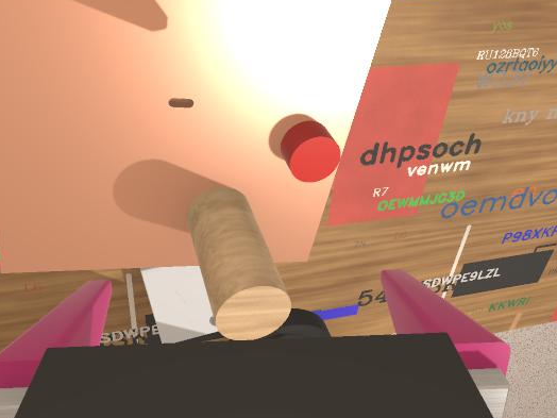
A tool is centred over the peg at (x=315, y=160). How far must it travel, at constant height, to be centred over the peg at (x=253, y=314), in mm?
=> 55 mm
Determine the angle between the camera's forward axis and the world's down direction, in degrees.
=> 42 degrees
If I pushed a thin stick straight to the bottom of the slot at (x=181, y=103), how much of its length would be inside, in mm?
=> 6 mm
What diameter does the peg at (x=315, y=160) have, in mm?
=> 25 mm
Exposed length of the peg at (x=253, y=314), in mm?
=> 68 mm
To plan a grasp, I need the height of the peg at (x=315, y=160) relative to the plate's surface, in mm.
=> 15 mm
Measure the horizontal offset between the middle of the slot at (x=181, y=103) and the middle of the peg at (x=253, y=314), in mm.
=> 64 mm
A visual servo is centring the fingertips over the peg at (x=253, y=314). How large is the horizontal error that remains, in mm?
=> 56 mm
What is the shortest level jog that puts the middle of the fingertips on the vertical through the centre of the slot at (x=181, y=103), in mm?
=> 8 mm
